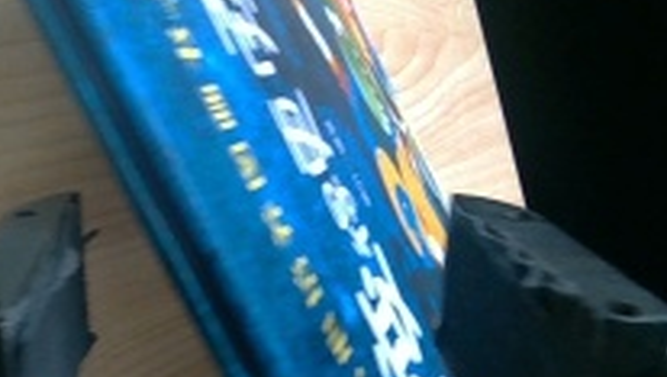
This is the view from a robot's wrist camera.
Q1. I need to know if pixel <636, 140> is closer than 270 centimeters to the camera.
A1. yep

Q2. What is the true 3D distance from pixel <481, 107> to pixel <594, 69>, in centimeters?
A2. 60.8 centimeters

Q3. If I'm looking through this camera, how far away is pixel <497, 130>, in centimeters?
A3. 57.9 centimeters

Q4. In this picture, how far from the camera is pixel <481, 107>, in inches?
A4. 21.8 inches

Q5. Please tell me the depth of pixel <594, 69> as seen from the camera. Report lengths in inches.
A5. 43.1 inches

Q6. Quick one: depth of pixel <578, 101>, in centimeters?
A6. 111.2 centimeters

